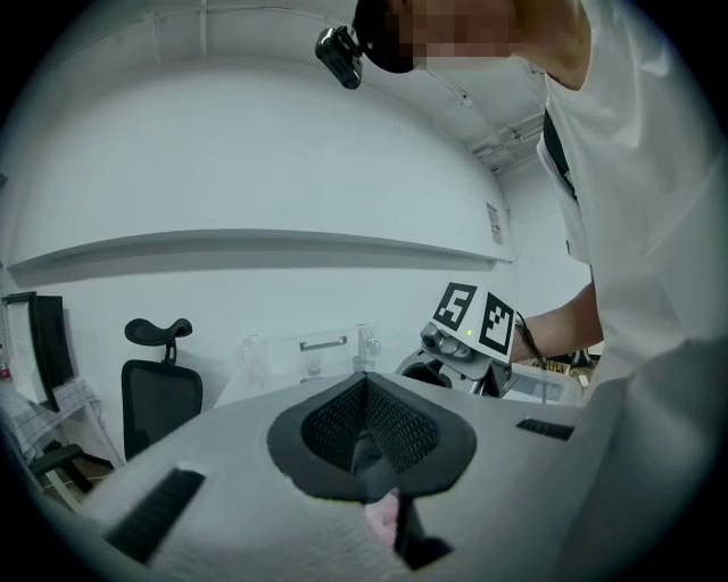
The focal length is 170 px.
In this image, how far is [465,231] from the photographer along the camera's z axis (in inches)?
55.65

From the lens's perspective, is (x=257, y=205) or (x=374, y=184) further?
(x=374, y=184)

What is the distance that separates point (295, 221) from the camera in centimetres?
75.4

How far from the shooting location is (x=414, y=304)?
4.138 ft

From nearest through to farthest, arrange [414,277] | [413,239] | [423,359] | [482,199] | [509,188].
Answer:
[423,359], [413,239], [414,277], [482,199], [509,188]

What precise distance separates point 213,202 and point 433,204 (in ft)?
4.649

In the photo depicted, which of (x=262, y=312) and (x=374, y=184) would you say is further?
(x=374, y=184)

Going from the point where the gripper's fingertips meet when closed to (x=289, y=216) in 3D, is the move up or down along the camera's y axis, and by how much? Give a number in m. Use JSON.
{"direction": "up", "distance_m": 0.407}

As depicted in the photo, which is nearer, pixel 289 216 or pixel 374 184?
pixel 289 216

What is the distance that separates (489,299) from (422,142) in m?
1.794

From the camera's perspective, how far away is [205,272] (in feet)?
2.244

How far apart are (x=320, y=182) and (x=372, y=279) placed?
2.117ft

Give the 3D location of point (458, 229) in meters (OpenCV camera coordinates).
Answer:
(0.864, -0.554, 1.359)

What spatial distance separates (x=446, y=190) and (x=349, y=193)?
3.271 feet

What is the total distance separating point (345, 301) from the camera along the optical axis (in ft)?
3.344

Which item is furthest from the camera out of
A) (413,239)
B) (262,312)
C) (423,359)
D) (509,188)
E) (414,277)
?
(509,188)

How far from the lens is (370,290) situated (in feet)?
3.598

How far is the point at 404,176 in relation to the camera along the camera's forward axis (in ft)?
3.577

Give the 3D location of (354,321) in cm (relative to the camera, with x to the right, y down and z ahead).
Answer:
(-4.0, 18.0, 104.1)

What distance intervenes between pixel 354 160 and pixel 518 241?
2597 millimetres

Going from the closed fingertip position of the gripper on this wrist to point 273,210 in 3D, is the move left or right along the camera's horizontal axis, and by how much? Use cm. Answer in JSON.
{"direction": "left", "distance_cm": 41.1}

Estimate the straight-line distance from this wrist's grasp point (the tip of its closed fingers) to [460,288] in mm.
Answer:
138

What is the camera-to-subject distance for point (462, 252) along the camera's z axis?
1422mm

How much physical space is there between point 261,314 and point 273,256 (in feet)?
1.012

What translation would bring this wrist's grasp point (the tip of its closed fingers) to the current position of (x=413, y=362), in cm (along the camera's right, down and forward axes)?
(6.6, 4.6, 11.8)

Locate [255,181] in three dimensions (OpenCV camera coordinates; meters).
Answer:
(-0.501, -0.526, 0.666)

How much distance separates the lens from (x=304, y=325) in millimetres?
908
